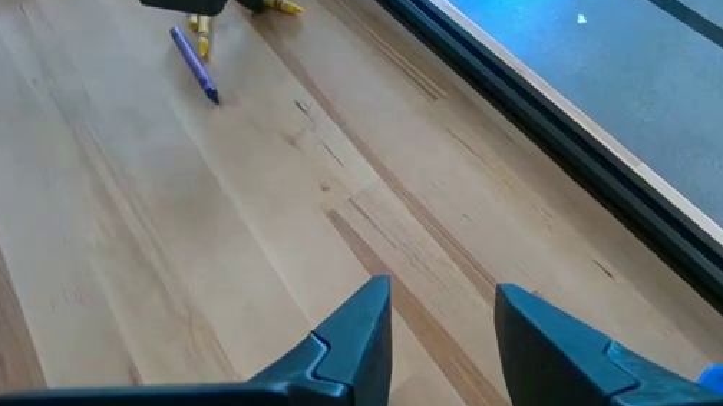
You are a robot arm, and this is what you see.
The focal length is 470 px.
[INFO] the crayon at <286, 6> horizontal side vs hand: Left
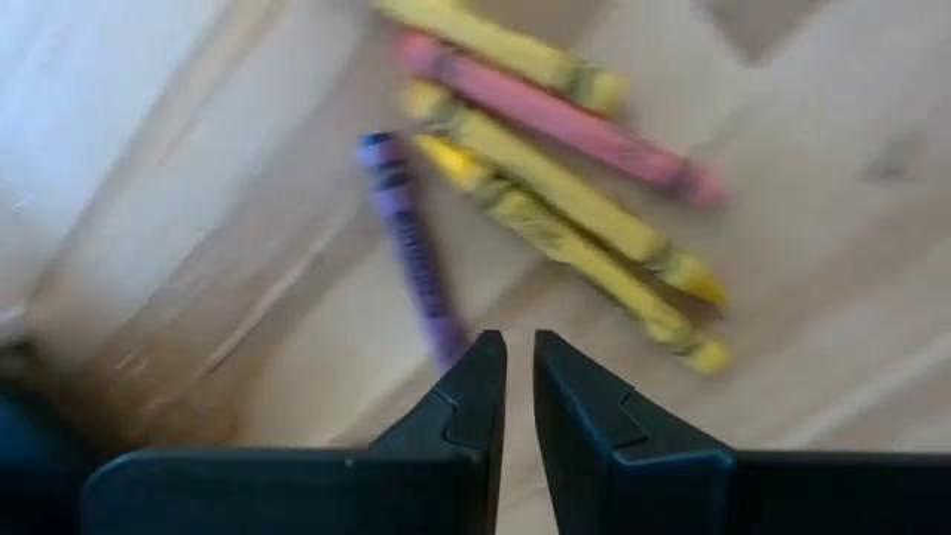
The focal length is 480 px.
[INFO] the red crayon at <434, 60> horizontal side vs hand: Left
